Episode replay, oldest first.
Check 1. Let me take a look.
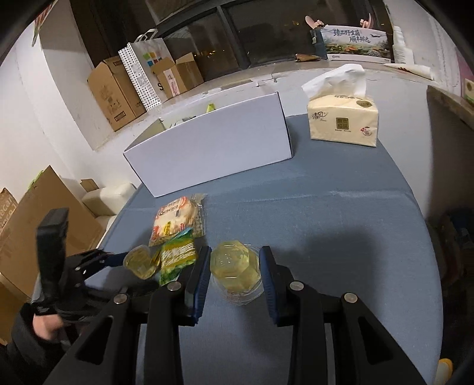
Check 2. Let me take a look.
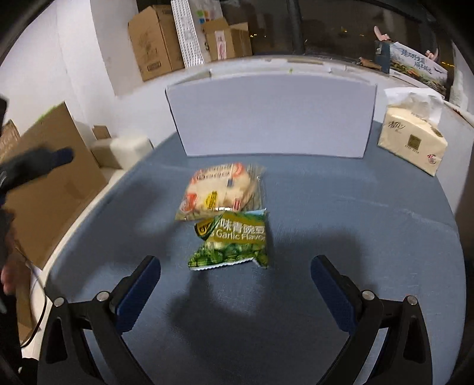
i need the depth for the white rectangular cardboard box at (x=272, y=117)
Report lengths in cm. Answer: around 21 centimetres
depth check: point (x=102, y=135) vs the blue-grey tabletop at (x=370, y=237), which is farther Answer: point (x=102, y=135)
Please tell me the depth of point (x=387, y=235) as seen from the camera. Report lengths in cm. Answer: around 14 centimetres
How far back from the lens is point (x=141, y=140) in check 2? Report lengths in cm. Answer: around 72 centimetres
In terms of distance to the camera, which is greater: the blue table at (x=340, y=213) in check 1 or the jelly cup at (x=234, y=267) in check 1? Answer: the blue table
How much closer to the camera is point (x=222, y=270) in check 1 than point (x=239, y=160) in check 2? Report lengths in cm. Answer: 15 centimetres
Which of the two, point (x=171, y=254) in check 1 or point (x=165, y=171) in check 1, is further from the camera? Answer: point (x=165, y=171) in check 1
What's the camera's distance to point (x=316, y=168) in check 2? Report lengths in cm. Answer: around 22 centimetres
